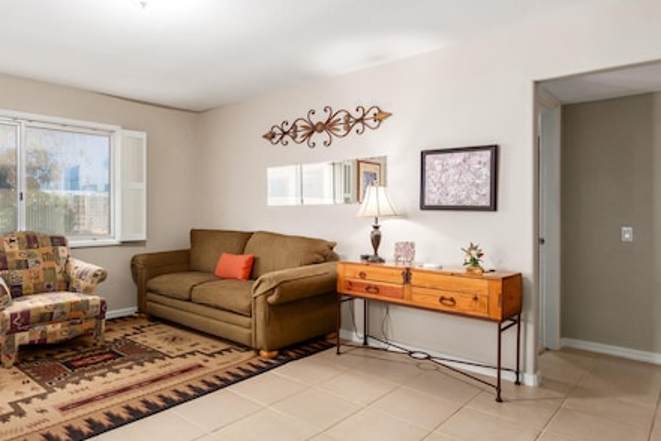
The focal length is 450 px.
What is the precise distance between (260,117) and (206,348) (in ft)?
8.58

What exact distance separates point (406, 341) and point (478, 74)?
87.7 inches

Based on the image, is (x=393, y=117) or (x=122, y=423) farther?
(x=393, y=117)

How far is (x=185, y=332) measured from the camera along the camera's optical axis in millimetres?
4281

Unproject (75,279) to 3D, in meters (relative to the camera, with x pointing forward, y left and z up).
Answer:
(3.97, 2.40, -0.56)

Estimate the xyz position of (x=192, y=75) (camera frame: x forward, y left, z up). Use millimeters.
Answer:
(4173, 1342, 1402)

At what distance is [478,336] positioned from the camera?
3.54 metres

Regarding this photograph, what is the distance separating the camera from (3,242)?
12.3 ft

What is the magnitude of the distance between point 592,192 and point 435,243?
5.42 ft

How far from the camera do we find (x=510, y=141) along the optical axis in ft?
11.0

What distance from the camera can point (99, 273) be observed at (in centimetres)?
388

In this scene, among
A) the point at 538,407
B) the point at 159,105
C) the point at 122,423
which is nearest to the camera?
the point at 122,423

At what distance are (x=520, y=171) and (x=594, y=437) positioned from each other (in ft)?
5.50

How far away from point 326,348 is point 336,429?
4.77ft

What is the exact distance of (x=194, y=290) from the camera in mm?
4189

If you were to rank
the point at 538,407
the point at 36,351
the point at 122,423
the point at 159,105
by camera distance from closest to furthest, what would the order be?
the point at 122,423 < the point at 538,407 < the point at 36,351 < the point at 159,105

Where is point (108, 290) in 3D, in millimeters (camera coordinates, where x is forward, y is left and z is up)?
(4736, 2474, -774)

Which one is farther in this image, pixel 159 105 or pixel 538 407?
pixel 159 105

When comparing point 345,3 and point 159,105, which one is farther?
point 159,105

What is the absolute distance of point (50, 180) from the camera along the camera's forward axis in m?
4.36

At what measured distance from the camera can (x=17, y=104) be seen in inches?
158

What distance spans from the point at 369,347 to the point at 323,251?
960 mm

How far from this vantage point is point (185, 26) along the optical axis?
9.97 feet
